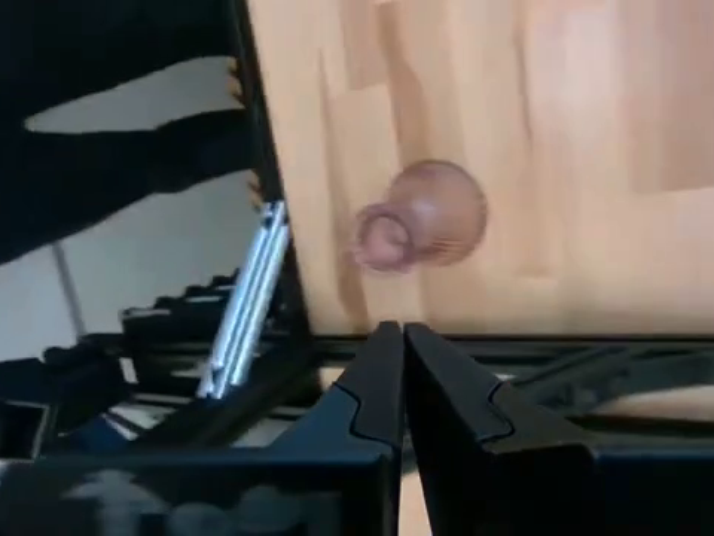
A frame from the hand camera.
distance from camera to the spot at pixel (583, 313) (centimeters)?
About 29.1 centimeters.
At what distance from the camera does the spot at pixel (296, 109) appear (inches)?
About 13.4 inches.
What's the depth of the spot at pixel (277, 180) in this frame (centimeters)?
About 36.6 centimeters.
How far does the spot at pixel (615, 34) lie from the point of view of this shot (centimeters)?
About 24.7 centimeters.
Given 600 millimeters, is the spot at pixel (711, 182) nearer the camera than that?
Yes.
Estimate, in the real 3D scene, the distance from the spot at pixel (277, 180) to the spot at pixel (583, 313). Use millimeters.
About 231 millimeters.
